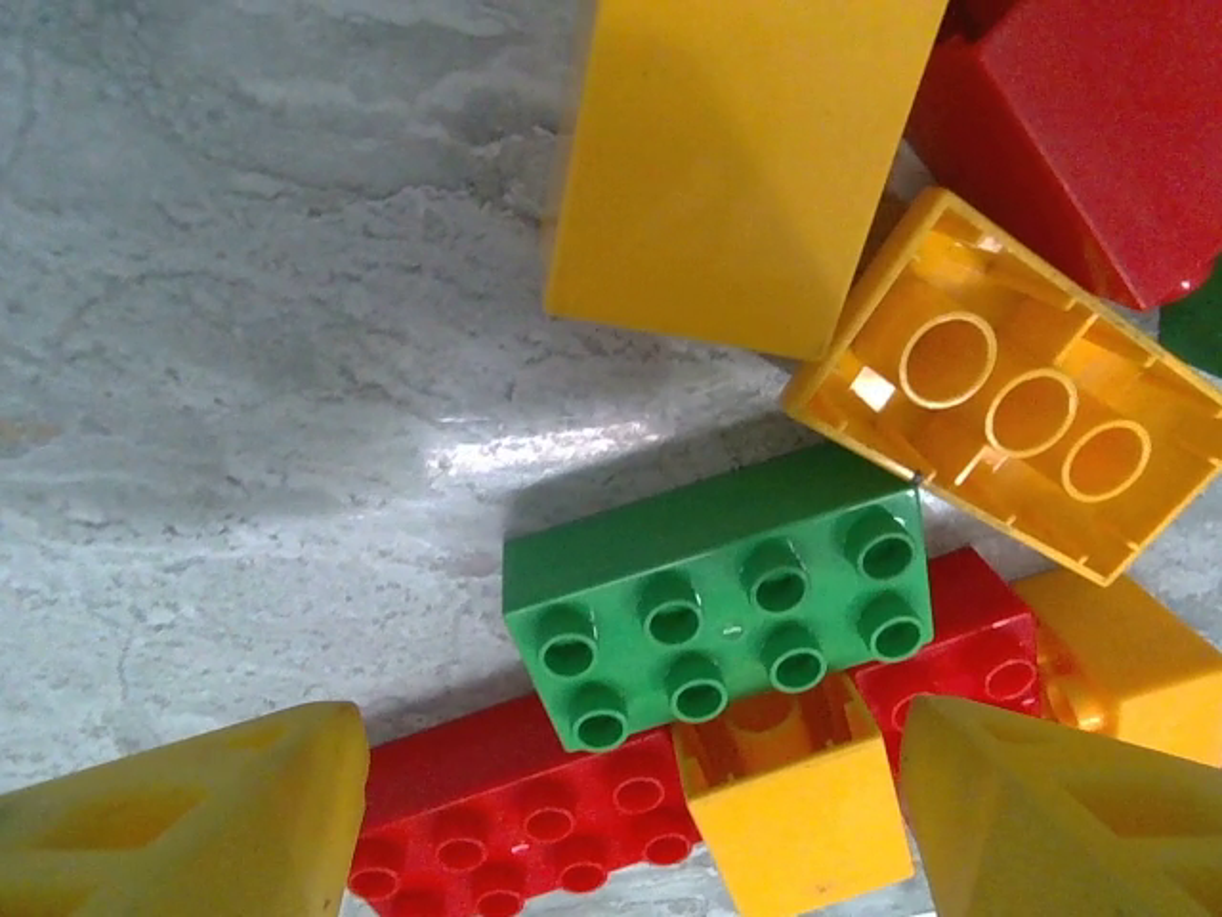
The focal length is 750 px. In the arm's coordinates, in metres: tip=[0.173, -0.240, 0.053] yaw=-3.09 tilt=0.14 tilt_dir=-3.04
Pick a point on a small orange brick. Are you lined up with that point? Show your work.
Small orange brick: pixel (793, 812)
Going straight down, the gripper lands at: (610, 631)
Error right in the picture ≈ 0.026 m
Error up in the picture ≈ -0.030 m
Picture right, in the arm's axes = (cos(yaw), sin(yaw)) = (cos(-3.09), sin(-3.09)) = (-0.999, -0.052)
Picture up, in the arm's axes = (-sin(yaw), cos(yaw)) = (0.052, -0.999)
Move = error right · picture right + error up · picture up = 0.026 · (-0.999, -0.052) + (-0.030) · (0.052, -0.999) = (-0.028, 0.029) m
Goal = tip + move = (0.173, -0.240) + (-0.028, 0.029) = (0.145, -0.211) m
Length of the move = √((-0.028)² + 0.029²) = 0.040 m
Lined up (within 0.02 m)? 0.040 ≥ 0.02, so no
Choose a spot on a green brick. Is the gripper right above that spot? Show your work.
Green brick: pixel (716, 612)
Going straight down, the gripper lands at: (610, 631)
Error right in the picture ≈ 0.016 m
Error up in the picture ≈ 0.002 m
Picture right, in the arm's axes = (cos(yaw), sin(yaw)) = (cos(-3.09), sin(-3.09)) = (-0.999, -0.052)
Picture up, in the arm's axes = (-sin(yaw), cos(yaw)) = (0.052, -0.999)
Move = error right · picture right + error up · picture up = 0.016 · (-0.999, -0.052) + 0.002 · (0.052, -0.999) = (-0.016, -0.003) m
Goal = tip + move = (0.173, -0.240) + (-0.016, -0.003) = (0.157, -0.243) m
Length of the move = √((-0.016)² + (-0.003)²) = 0.016 m
Lined up (within 0.02 m)? 0.016 < 0.02, so yes
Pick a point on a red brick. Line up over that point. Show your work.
Red brick: pixel (516, 822)
Going straight down, the gripper lands at: (610, 631)
Error right in the picture ≈ -0.017 m
Error up in the picture ≈ -0.040 m
Picture right, in the arm's axes = (cos(yaw), sin(yaw)) = (cos(-3.09), sin(-3.09)) = (-0.999, -0.052)
Picture up, in the arm's axes = (-sin(yaw), cos(yaw)) = (0.052, -0.999)
Move = error right · picture right + error up · picture up = -0.017 · (-0.999, -0.052) + (-0.040) · (0.052, -0.999) = (0.015, 0.041) m
Goal = tip + move = (0.173, -0.240) + (0.015, 0.041) = (0.188, -0.199) m
Length of the move = √(0.015² + 0.041²) = 0.044 m
Already lined up (within 0.02 m)? 0.044 ≥ 0.02, so no
